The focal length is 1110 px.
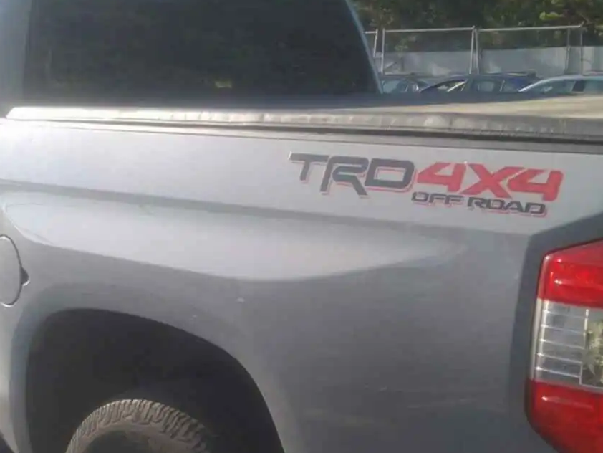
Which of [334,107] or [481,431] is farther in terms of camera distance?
[334,107]

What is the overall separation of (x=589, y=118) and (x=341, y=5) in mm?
2736

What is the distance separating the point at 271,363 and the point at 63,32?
1634mm

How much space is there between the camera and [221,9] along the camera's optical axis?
163 inches

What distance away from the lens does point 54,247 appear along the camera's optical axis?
288 cm

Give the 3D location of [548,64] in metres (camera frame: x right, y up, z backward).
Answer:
(6.29, 4.08, -28.99)

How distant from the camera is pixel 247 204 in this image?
8.04ft

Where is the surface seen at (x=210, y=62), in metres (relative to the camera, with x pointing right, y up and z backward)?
(-0.33, 0.59, -4.05)

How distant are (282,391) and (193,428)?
36cm

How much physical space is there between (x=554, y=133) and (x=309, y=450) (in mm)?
833

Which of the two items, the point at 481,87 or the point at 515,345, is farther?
the point at 481,87

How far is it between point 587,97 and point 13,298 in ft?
6.63

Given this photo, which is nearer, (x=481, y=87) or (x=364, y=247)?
(x=364, y=247)

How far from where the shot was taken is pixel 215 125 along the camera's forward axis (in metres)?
2.58

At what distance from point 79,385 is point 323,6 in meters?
2.09

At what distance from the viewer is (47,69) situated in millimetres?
3487

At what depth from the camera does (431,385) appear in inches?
83.5

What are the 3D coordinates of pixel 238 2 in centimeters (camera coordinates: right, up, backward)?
(-24, 83, -421)

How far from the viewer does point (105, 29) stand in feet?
12.1

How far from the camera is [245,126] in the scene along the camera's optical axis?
8.24ft

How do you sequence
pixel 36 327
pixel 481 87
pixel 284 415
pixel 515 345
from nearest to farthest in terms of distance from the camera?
pixel 515 345, pixel 284 415, pixel 36 327, pixel 481 87

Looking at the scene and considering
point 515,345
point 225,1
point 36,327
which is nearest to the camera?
point 515,345

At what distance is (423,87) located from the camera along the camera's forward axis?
66.4 feet
